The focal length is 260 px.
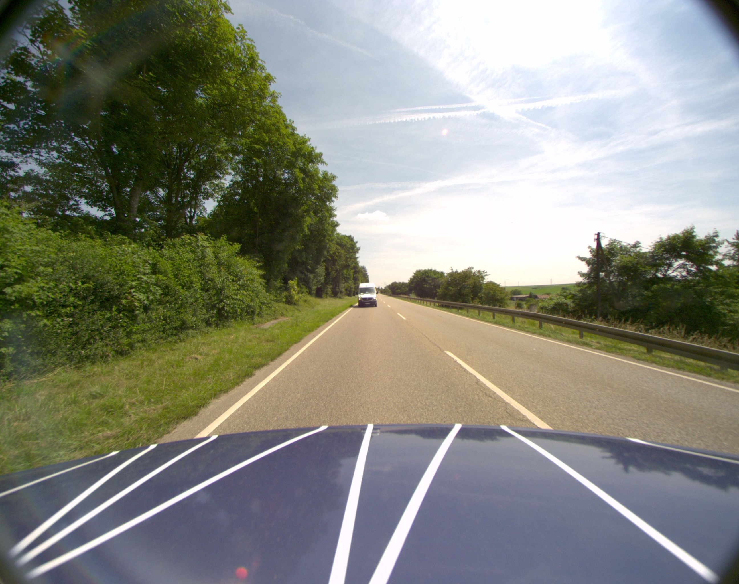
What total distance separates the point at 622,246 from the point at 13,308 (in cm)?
3769

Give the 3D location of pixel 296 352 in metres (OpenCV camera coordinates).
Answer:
(-2.18, 1.67, 7.55)

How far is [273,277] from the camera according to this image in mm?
20024

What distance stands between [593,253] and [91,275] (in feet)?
120

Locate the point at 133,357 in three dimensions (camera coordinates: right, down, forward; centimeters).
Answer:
(-576, 152, 629)

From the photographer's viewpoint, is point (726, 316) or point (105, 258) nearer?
point (105, 258)

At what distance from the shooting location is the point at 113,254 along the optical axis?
636cm

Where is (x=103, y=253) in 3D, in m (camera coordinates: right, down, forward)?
(-6.34, -0.98, 6.15)

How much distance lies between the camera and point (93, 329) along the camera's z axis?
552cm

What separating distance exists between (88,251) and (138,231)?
310cm

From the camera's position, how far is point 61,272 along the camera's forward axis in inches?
200

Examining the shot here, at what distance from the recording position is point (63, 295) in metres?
4.88

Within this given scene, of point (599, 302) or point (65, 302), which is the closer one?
point (65, 302)

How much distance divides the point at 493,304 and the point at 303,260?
2358 centimetres

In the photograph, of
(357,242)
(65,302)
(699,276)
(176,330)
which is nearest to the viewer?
(65,302)

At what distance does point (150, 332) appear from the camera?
699 cm

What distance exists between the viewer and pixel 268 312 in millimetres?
15880

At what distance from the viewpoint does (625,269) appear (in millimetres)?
23569

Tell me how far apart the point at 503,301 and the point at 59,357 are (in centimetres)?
2649

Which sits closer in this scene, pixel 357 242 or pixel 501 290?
pixel 501 290

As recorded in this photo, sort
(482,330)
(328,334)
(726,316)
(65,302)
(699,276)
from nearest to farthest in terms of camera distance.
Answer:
(65,302), (328,334), (482,330), (726,316), (699,276)

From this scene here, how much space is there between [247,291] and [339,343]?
18.5ft

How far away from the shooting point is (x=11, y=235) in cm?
424
